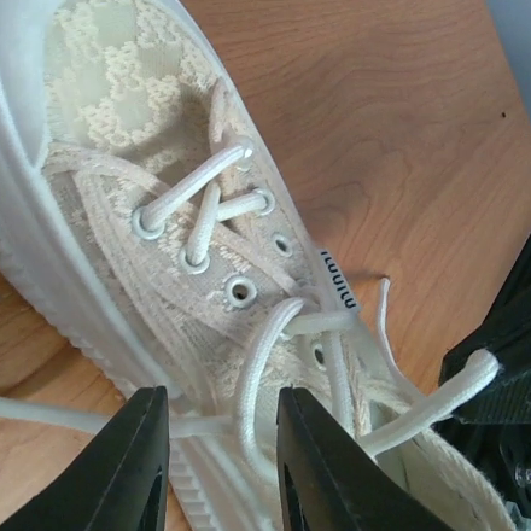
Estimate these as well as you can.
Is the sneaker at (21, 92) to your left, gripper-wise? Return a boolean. true
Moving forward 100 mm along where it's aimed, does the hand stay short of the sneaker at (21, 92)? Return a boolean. false
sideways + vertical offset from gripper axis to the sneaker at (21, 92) left 48 mm; up 58 mm
